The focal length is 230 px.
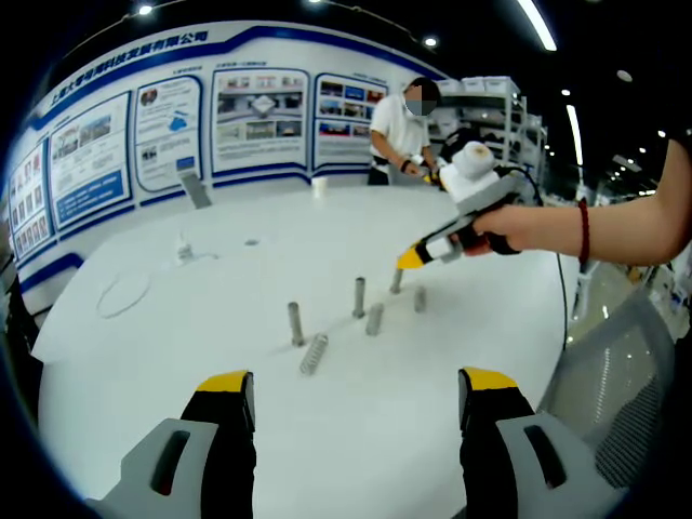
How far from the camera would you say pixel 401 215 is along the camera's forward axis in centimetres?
77.5

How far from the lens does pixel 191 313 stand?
0.934 feet

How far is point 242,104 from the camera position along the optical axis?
1.538m

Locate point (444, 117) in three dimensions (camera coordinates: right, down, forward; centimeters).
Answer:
(114.3, -182.3, 222.7)

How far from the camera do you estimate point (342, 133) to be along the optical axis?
223.5 centimetres

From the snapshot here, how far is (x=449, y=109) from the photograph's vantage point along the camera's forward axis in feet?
7.779

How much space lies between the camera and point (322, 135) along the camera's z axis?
6.991ft

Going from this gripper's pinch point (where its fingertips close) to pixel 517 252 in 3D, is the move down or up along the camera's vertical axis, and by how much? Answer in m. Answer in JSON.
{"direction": "up", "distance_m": 0.075}

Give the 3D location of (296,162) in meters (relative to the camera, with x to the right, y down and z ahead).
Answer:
(-0.564, -1.048, 2.130)

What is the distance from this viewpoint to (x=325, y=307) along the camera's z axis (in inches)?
12.68

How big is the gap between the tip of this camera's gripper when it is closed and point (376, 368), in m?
0.130

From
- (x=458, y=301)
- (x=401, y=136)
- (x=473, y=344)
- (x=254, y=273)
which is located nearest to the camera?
(x=473, y=344)

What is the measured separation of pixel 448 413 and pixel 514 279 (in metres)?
0.365

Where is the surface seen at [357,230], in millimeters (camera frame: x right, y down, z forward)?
(14, -93, 613)

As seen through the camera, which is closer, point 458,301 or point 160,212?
point 458,301

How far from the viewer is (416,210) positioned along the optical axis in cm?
87.0

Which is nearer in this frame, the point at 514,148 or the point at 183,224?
the point at 183,224

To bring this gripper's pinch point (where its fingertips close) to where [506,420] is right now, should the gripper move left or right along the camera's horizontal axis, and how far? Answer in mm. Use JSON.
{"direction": "right", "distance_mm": 52}

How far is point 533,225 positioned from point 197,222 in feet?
3.015

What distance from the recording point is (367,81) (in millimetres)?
2043

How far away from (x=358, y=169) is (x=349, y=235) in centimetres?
224.8

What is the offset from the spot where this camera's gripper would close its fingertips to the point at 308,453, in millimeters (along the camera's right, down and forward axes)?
(-40, 99, 26)

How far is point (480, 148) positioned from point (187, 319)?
1.460 feet

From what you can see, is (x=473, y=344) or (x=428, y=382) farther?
(x=473, y=344)

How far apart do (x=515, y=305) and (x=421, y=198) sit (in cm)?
88.0

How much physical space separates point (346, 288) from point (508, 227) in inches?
10.05

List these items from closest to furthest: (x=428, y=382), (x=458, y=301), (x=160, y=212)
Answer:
(x=428, y=382), (x=458, y=301), (x=160, y=212)
